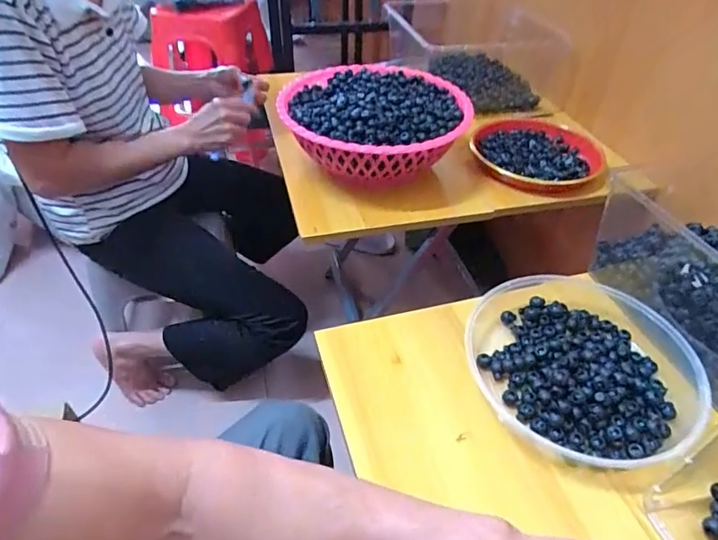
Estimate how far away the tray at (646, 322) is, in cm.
51.3
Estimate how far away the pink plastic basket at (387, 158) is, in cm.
80.9
